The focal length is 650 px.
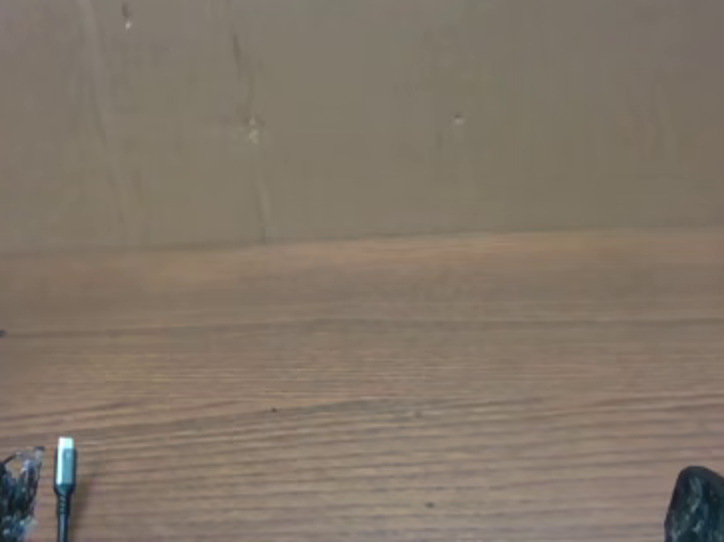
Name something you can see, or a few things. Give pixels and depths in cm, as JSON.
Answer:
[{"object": "brown cardboard wall", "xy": [362, 66], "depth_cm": 57.5}, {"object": "silver-tipped plug", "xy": [64, 463], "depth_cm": 35.6}]

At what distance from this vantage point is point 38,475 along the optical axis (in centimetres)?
37.7

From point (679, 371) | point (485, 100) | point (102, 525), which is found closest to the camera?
point (102, 525)

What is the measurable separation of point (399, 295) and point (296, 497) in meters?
0.222

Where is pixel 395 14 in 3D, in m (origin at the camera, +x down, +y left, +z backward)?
(-0.221, -0.029, -0.553)

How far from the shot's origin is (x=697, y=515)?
0.090 meters

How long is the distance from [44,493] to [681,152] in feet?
1.851

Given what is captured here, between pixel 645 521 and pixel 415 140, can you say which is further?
pixel 415 140

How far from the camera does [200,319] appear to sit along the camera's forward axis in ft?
1.719

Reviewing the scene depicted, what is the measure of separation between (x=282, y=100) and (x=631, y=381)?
38.2 centimetres

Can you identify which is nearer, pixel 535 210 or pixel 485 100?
pixel 485 100

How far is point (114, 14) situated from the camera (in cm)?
57.5

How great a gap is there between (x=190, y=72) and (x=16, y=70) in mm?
171

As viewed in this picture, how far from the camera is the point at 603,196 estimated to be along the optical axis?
60.4 cm

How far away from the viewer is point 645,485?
330mm

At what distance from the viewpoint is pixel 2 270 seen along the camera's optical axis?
0.658 m

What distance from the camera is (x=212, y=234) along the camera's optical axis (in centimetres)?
65.9

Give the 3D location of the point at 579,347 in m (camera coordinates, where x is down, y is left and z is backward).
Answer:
(0.052, -0.148, -0.443)
